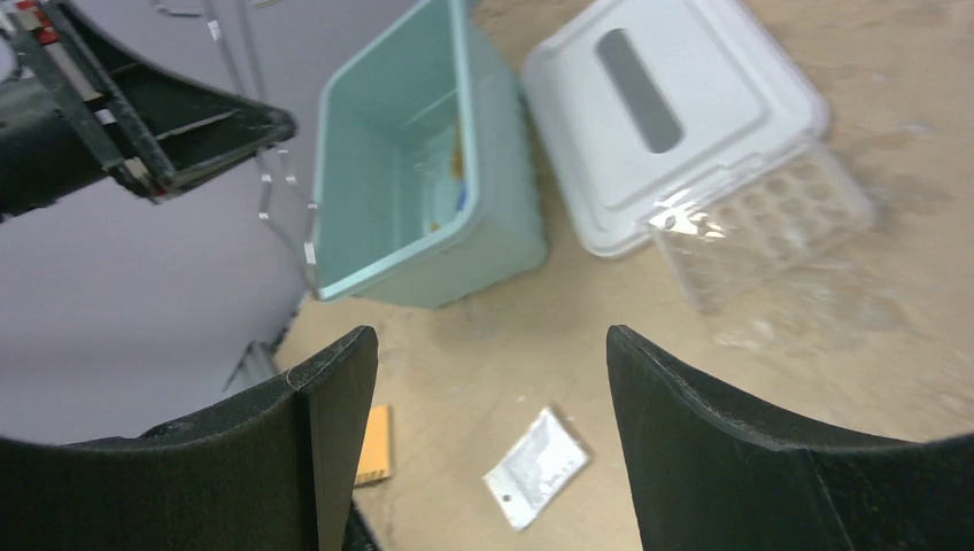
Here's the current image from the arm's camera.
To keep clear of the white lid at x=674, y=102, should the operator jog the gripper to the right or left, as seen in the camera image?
left
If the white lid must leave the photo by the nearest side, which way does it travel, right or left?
right
